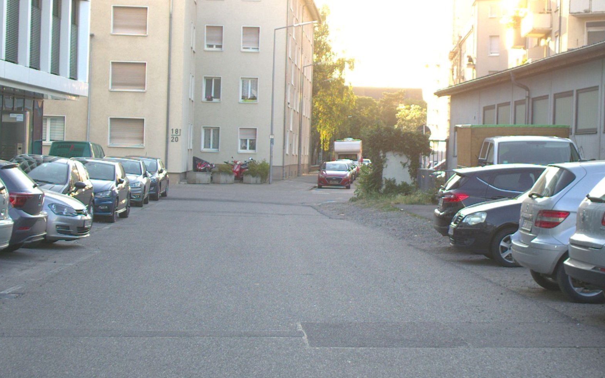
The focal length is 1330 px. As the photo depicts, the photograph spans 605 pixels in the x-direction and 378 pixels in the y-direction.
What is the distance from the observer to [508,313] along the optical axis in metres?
13.2

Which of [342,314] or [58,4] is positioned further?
[58,4]

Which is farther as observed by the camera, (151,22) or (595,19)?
(595,19)

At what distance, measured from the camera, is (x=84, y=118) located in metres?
65.6

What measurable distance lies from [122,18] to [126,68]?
2.42 metres

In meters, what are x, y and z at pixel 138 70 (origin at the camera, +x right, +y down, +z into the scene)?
(-8.14, -5.86, 65.83)

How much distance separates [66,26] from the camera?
43911 millimetres

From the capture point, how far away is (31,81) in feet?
130

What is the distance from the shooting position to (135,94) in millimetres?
65597

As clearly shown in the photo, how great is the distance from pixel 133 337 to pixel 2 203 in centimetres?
632

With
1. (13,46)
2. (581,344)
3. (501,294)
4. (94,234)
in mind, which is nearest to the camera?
(581,344)

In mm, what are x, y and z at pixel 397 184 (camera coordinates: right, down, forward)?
(3439, -149, 48012)

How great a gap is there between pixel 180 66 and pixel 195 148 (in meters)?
4.22

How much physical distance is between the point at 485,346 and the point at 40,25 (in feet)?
101

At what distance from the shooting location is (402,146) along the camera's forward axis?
4782cm

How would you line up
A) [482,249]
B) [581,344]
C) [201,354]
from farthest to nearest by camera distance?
[482,249]
[581,344]
[201,354]

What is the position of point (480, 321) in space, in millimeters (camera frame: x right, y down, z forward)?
(1681, 1240, 12581)

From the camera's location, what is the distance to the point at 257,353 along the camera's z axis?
10343 millimetres

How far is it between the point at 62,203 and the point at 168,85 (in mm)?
44347

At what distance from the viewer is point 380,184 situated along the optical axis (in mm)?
48085

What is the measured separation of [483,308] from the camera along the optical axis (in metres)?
13.6

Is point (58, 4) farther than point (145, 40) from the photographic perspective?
No

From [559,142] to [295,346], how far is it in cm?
1538
